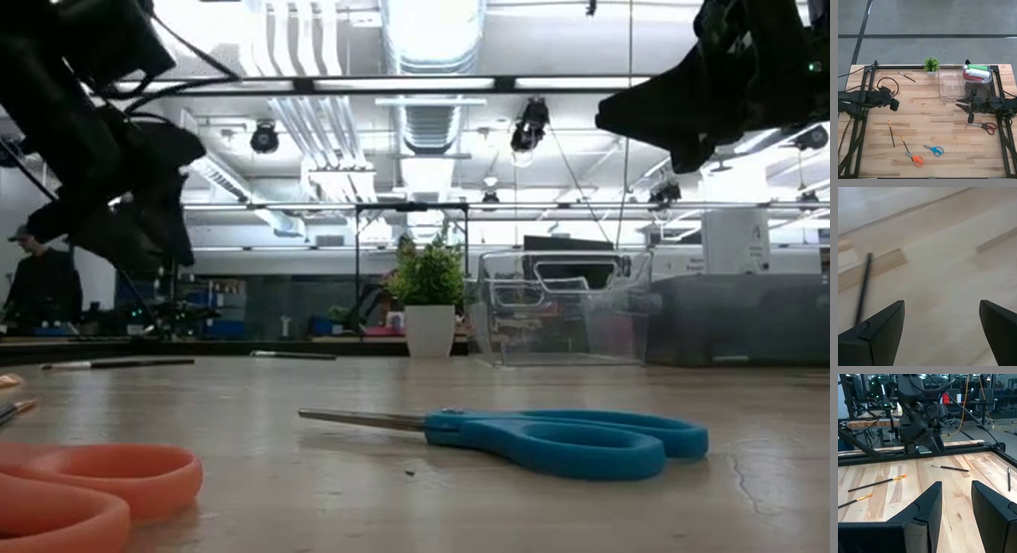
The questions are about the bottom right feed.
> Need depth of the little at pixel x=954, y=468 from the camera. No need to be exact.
I'd estimate 58 cm.
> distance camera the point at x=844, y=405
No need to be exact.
183 cm, roughly.
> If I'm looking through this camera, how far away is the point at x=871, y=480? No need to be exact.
The depth is 55 cm.
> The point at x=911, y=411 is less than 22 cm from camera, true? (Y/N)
N
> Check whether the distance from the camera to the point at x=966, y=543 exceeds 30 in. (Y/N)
N
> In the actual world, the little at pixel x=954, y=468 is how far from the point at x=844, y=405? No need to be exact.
Best guess: 172 cm.
